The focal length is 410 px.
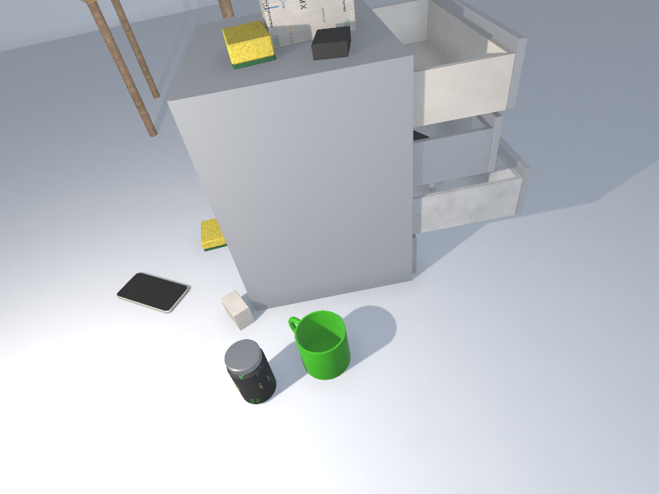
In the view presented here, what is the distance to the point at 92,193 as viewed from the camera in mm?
1232

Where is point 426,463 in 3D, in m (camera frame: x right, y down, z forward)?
(0.136, 0.305, 0.570)

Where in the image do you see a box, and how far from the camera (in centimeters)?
[331, 43], 53.8 centimeters

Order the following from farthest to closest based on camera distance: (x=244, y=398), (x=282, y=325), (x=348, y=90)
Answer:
(x=282, y=325), (x=244, y=398), (x=348, y=90)

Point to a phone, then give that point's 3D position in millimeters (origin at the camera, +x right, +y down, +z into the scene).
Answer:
(153,292), at (-380, 99, 878)

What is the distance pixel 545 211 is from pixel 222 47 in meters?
0.747

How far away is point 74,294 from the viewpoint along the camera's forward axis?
91.9 centimetres

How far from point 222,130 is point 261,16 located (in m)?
0.353

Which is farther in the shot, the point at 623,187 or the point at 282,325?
the point at 623,187

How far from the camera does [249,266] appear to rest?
0.728 meters

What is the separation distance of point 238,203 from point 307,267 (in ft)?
0.616

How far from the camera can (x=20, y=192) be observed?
1.301 meters

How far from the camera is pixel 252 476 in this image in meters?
0.589

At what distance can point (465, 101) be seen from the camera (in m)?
0.586

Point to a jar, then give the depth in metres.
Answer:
(250, 371), 0.604 metres

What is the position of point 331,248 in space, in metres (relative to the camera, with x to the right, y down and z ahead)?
(0.004, 0.002, 0.727)

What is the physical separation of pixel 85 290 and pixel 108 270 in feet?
0.216

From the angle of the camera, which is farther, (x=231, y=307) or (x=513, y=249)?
(x=513, y=249)

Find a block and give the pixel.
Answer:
[237,309]

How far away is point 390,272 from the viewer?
79.0 centimetres

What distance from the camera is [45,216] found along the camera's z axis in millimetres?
1176
